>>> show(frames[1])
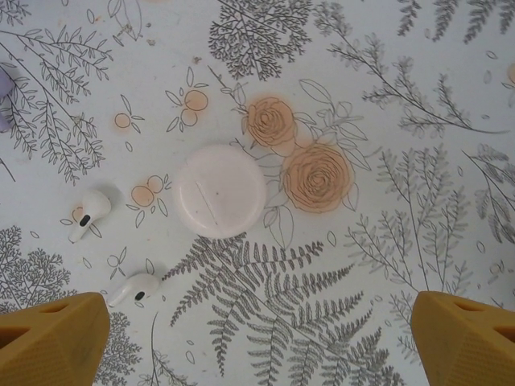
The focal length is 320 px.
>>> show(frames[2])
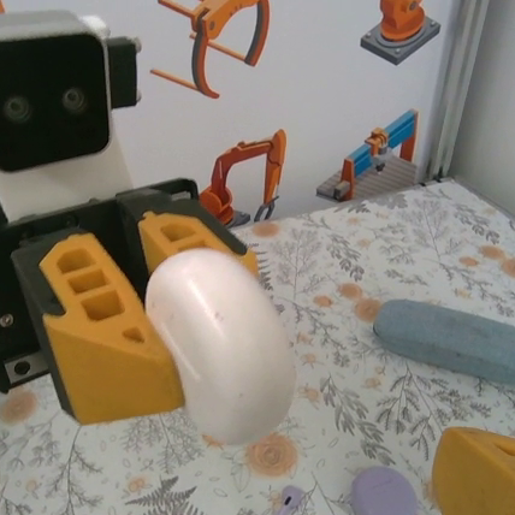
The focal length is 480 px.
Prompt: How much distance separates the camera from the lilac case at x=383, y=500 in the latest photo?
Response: About 14 inches.

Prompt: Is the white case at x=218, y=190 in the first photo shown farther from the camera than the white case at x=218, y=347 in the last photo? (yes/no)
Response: Yes.

